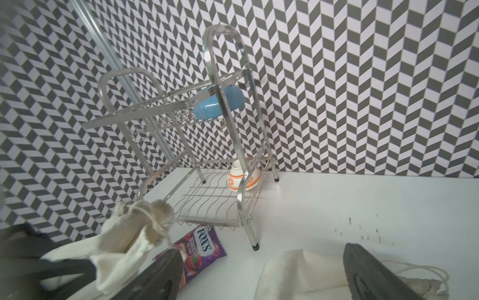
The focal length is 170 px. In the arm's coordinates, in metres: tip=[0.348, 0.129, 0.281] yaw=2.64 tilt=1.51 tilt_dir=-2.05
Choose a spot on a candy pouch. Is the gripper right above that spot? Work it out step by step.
Candy pouch: at (199, 249)
Spot straight below the gripper: below the picture
Error right in the picture ≈ -0.204 m
Error up in the picture ≈ 0.193 m
Picture right, in the arm's axes = (cos(yaw), sin(yaw)) = (cos(2.64), sin(2.64)) = (-0.877, 0.481)
Picture up, in the arm's axes = (-sin(yaw), cos(yaw)) = (-0.481, -0.877)
Move = error right × picture right + error up × picture up = -0.204 × (-0.877, 0.481) + 0.193 × (-0.481, -0.877) = (0.086, -0.267) m
New position = tip + move = (0.348, 0.129) + (0.086, -0.267) = (0.434, -0.138) m
Distance to move = √(0.086² + (-0.267)²) = 0.281 m
Lined up (within 0.02 m)? 0.281 ≥ 0.02, so no
